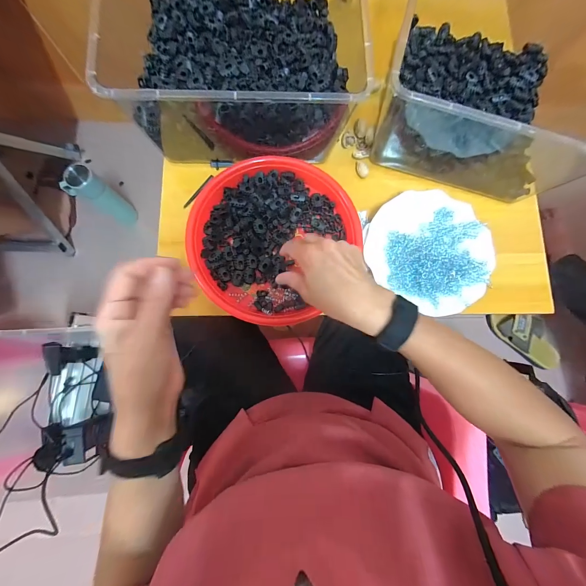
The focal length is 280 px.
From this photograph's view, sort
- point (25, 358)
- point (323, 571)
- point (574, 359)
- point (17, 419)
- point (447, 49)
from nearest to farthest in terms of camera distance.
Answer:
point (323, 571), point (447, 49), point (17, 419), point (25, 358), point (574, 359)

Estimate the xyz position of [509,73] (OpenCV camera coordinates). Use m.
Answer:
(0.357, -0.362, 0.457)

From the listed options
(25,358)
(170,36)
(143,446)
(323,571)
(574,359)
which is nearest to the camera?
(323,571)

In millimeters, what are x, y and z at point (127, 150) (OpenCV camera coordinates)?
(-581, -501, 971)

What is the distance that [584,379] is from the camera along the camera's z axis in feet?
3.197

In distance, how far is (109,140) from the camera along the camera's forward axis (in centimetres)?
94.6

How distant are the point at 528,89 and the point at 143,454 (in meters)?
0.729

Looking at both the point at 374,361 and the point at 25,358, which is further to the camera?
the point at 25,358

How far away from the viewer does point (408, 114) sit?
44.4 cm

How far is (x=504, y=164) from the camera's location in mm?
429

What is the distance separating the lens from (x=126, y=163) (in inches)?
38.49

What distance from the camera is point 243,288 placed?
1.305 feet

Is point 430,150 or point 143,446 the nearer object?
point 143,446

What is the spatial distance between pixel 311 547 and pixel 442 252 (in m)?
0.385

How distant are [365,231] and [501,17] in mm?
491

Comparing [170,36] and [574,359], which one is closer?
[170,36]

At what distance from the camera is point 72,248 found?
2.989 feet

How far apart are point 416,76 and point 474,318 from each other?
2.685 feet

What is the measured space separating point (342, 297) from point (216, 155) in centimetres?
31.2

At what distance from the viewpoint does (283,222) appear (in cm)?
40.4

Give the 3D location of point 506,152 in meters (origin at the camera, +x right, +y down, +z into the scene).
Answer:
(0.335, -0.219, 0.432)

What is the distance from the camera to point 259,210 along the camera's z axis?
15.60 inches

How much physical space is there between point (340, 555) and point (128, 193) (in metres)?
1.158
